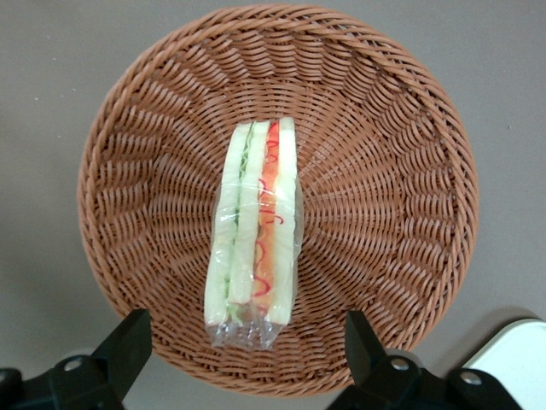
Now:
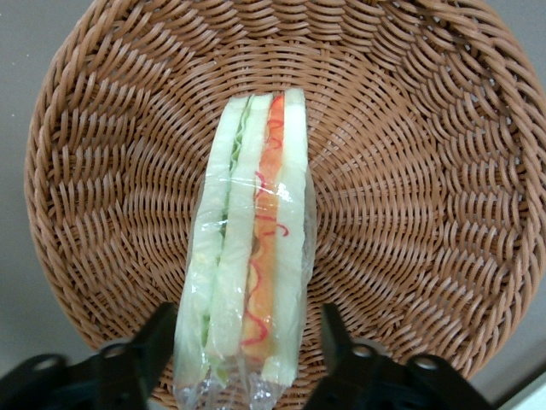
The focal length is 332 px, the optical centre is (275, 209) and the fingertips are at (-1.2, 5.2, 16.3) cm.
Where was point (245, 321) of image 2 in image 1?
[255, 281]
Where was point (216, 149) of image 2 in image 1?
[228, 162]
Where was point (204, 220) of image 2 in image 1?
[222, 213]
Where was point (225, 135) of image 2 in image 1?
[235, 152]
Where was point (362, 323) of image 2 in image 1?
[343, 302]
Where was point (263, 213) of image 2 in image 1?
[265, 208]
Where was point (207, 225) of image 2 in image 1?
[225, 216]
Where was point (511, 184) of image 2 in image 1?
[446, 187]
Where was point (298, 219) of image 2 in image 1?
[290, 212]
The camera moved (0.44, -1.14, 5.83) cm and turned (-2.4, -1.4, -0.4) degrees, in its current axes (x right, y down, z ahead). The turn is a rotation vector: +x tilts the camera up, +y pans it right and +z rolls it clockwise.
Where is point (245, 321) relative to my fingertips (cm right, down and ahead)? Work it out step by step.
Same point in image 1: (255, 281)
Lens distortion: small
Without the rotation = (255, 281) rotated by (2.4, 1.4, 0.4) degrees = (263, 266)
Disparity in y = 266 - 321 = -55 px
Pixels from centre = 266 - 209 = 57 px
Depth = (focal length × move down - pixels from centre × move ahead) / disparity = (332 × (-1.14) - 57 × 5.83) / (-55) = (-378.48 - 332.31) / (-55) = -710.79 / (-55) = 12.9 cm
Right of the camera = (x - centre x) × depth / focal length = (245 - 275) × 12.9 / 332 = -1.2 cm
Down from the camera = (y - centre y) × depth / focal length = (321 - 209) × 12.9 / 332 = 4.4 cm
From the fingertips = (right, down, depth) - fingertips = (-1.2, 4.4, 12.9) - (-1.2, 5.2, 16.3) = (0.0, -0.8, -3.4) cm
Between the fingers? maybe
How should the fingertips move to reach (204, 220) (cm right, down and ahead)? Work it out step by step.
Same point in image 1: (222, 213)
Lens distortion: small
Without the rotation = (222, 213) rotated by (2.4, 1.4, 0.4) degrees = (230, 199)
Disparity in x = 230 - 204 = 26 px
Pixels from centre = 230 - 275 = -45 px
Depth = (focal length × move right - pixels from centre × move ahead) / disparity = (332 × 0.44 - (-45) × 5.83) / 26 = (146.08 - (-262.35)) / 26 = 408.43 / 26 = 15.7 cm
Right of the camera = (x - centre x) × depth / focal length = (204 - 275) × 15.7 / 332 = -3.4 cm
Down from the camera = (y - centre y) × depth / focal length = (220 - 209) × 15.7 / 332 = 0.5 cm
From the fingertips = (right, down, depth) - fingertips = (-3.4, 0.5, 15.7) - (-1.2, 5.2, 16.3) = (-2.2, -4.7, -0.6) cm
Between the fingers? no
